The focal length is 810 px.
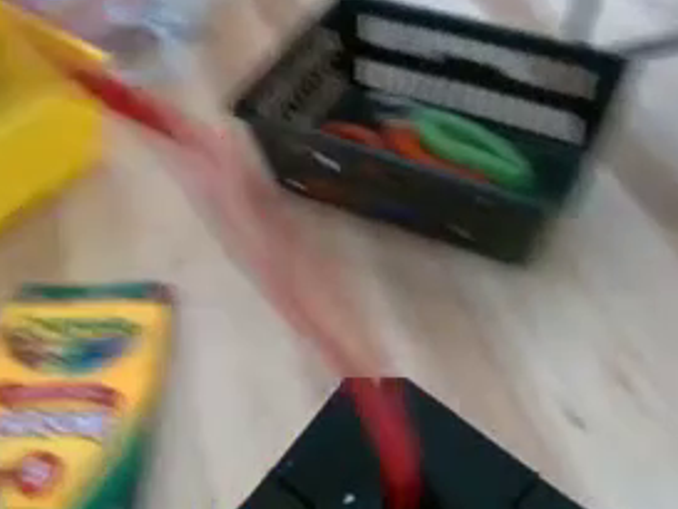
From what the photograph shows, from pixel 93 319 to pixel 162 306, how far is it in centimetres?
2.9

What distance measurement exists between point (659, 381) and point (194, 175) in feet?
0.78

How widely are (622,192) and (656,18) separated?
16.4 centimetres

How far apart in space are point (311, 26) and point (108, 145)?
0.13 meters

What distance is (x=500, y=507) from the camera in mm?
68

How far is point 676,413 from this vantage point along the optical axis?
1.023ft

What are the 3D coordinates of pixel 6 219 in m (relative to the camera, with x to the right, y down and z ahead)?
(-0.167, -0.017, 0.395)

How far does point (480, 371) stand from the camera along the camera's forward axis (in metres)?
0.33

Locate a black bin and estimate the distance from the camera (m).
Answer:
(430, 120), 0.388 m

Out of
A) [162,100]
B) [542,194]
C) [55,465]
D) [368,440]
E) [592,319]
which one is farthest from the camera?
[162,100]

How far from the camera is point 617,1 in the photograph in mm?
515

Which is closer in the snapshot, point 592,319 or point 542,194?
point 592,319

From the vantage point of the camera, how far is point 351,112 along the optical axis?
43.5cm

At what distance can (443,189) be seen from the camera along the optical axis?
1.112 feet

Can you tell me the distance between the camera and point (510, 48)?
1.306ft

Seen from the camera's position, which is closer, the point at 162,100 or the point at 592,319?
the point at 592,319

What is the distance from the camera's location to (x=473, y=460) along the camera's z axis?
0.08 meters

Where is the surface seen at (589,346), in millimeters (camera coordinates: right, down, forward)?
(102, 38, 334)
